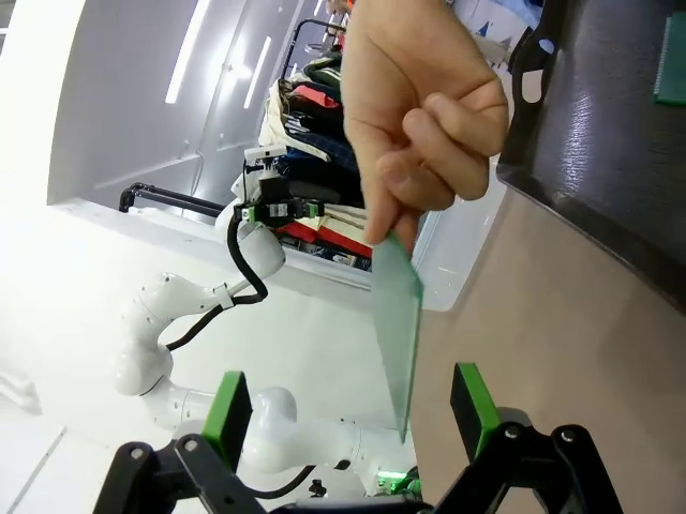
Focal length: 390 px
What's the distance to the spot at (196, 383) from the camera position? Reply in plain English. The distance from the camera to the spot at (196, 383) is 2.04 m.
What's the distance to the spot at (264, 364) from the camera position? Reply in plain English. The distance from the camera to the spot at (264, 364) is 1.96 m.
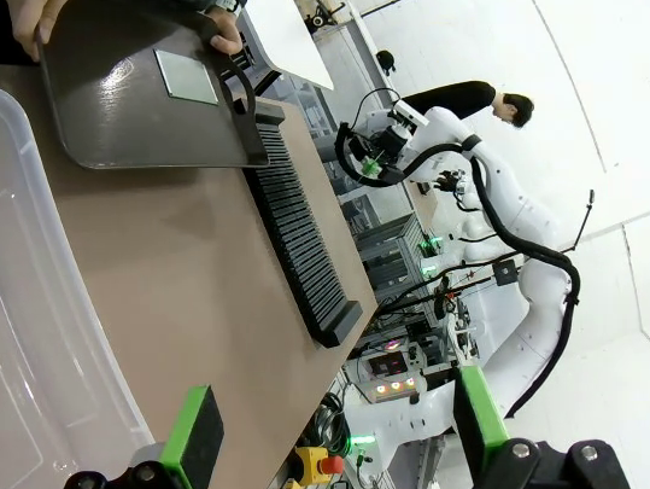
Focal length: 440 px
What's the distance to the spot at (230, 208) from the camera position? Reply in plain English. The distance from the camera to the spot at (230, 208) is 0.69 m.
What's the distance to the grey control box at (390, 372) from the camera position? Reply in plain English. The distance from the camera to the grey control box at (390, 372) is 3.03 m.
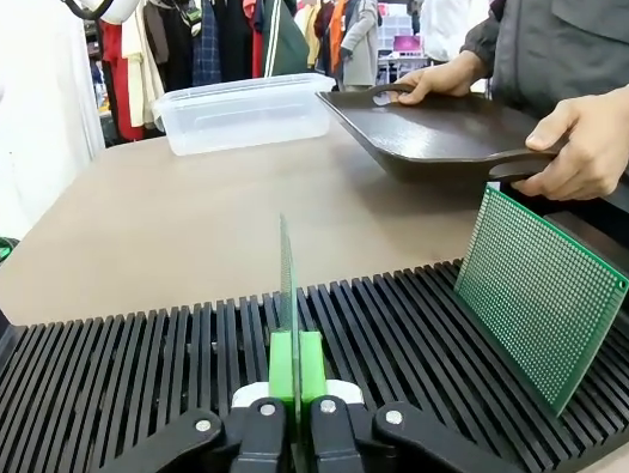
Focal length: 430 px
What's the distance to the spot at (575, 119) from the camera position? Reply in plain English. The distance from the camera to the spot at (575, 119) is 0.32 m.
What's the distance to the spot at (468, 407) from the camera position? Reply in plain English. The distance from the camera to the spot at (468, 407) is 0.19 m.
